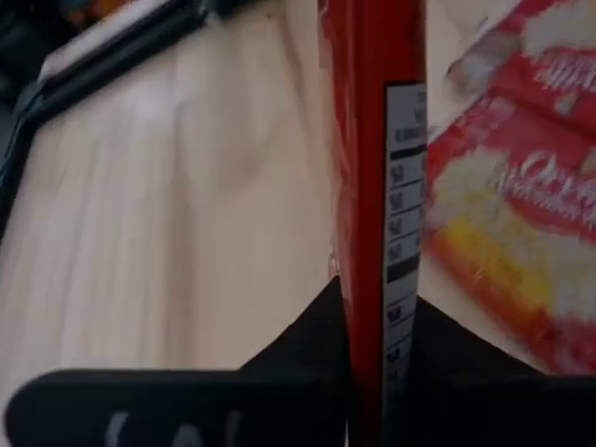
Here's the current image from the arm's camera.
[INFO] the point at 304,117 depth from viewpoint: 332 mm
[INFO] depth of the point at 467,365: 58 mm
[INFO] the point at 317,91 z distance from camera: 339 mm
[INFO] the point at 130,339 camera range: 312 mm
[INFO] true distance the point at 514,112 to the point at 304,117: 162 mm
